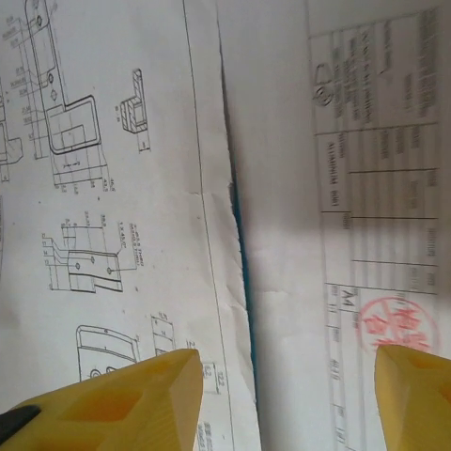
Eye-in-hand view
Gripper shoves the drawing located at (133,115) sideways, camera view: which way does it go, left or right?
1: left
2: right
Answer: 1
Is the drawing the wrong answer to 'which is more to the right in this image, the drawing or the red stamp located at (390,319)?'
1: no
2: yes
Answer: 2
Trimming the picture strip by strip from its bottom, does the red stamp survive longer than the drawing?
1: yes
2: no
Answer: 2
